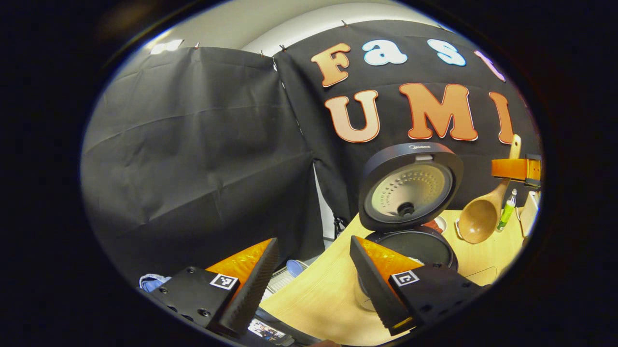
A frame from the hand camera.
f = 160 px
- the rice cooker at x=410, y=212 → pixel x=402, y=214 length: 20 millimetres
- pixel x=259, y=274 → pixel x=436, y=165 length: 300 millimetres
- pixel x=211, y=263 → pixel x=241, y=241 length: 214 millimetres
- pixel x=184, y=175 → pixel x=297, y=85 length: 949 millimetres
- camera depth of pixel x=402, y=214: 307 millimetres
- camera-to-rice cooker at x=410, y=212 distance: 296 millimetres
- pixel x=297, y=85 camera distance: 918 millimetres
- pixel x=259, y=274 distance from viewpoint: 81 millimetres
